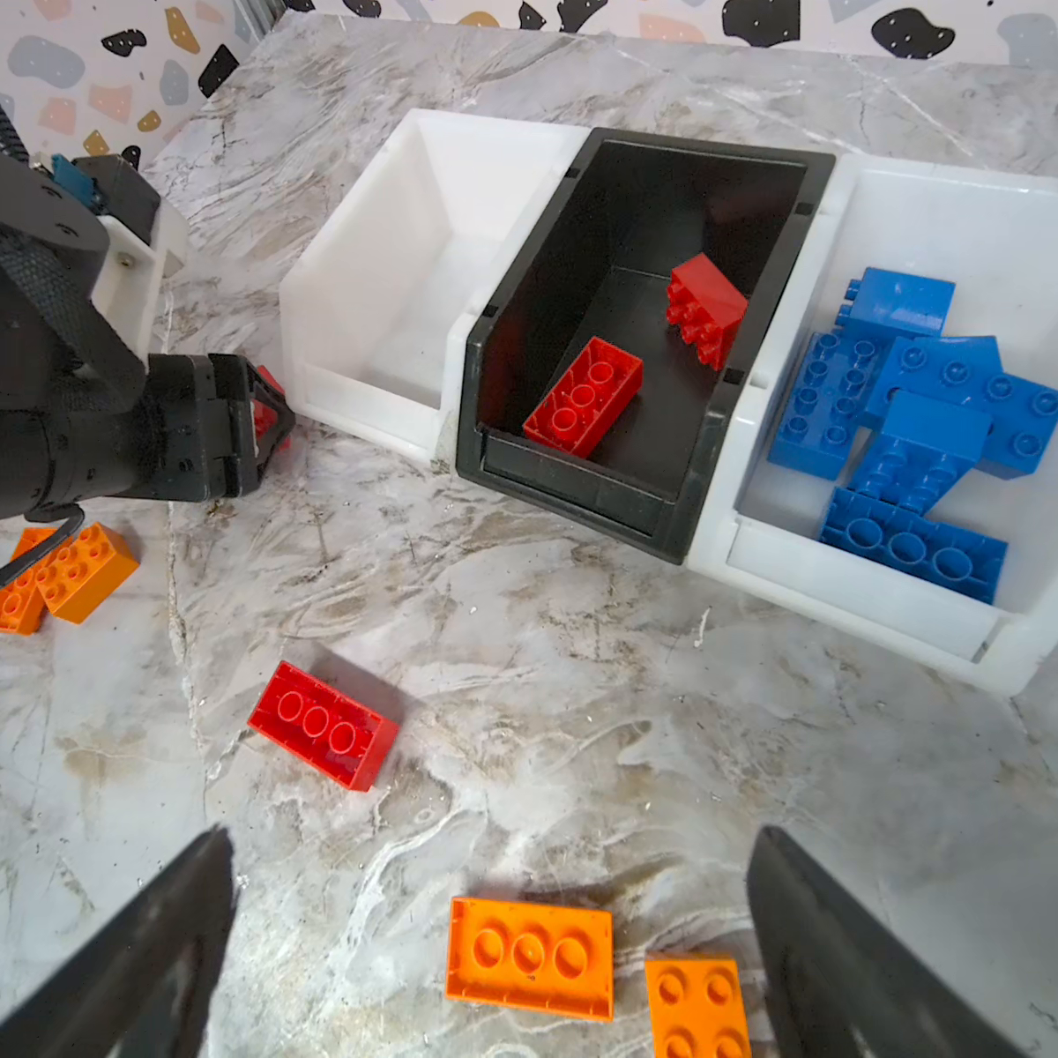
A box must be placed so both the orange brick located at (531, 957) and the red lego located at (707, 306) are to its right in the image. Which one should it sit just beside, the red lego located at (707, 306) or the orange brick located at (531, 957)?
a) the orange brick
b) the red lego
a) the orange brick
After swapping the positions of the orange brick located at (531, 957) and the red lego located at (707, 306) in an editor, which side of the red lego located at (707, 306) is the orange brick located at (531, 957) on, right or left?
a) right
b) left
a) right
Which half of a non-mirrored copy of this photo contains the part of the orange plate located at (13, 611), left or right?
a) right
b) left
b) left
